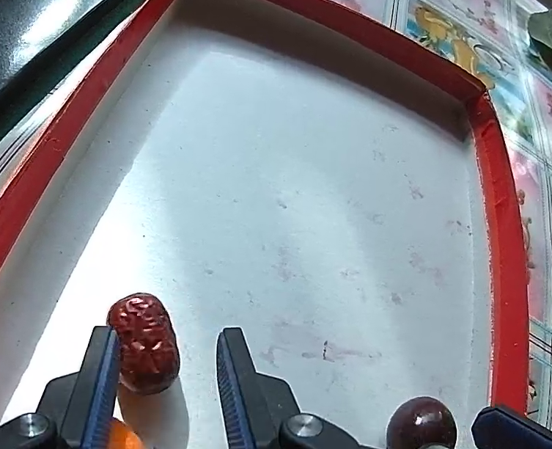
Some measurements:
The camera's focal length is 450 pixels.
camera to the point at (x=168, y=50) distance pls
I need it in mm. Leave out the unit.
216

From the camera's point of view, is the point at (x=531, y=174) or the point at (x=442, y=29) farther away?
point at (x=442, y=29)

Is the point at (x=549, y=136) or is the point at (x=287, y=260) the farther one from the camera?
point at (x=549, y=136)

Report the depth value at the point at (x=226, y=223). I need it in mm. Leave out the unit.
177

